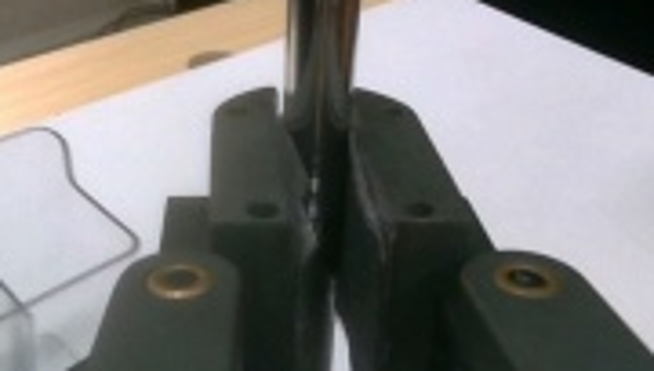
Please verify whether the lens is less than 1000 mm from the point at (x=481, y=132). (yes/no)
yes
Please verify whether the lens is less than 160 mm from the point at (x=343, y=154). (yes/no)
yes
Please verify whether the lens is less than 1200 mm from the point at (x=448, y=63). (yes/no)
yes
Please verify whether the lens is less than 120 mm from the point at (x=459, y=220). (yes/no)
yes
Please verify whether the lens is less than 330 mm from the point at (x=590, y=118). (yes/no)
no
Please verify whether the lens is less than 700 mm from the point at (x=34, y=256). (yes/no)
yes
